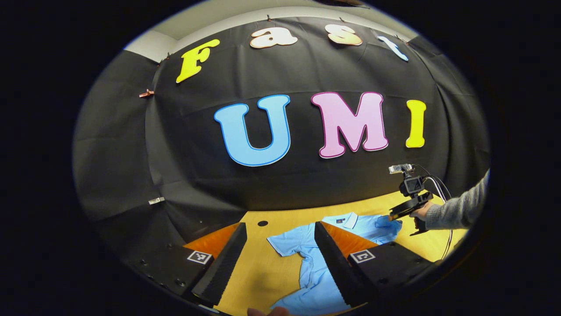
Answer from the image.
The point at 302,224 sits 58.8 cm from the camera.
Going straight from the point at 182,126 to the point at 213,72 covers 37.8 cm.
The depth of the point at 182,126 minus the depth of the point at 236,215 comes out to -11.8 cm.
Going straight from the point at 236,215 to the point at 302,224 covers 39.3 cm.
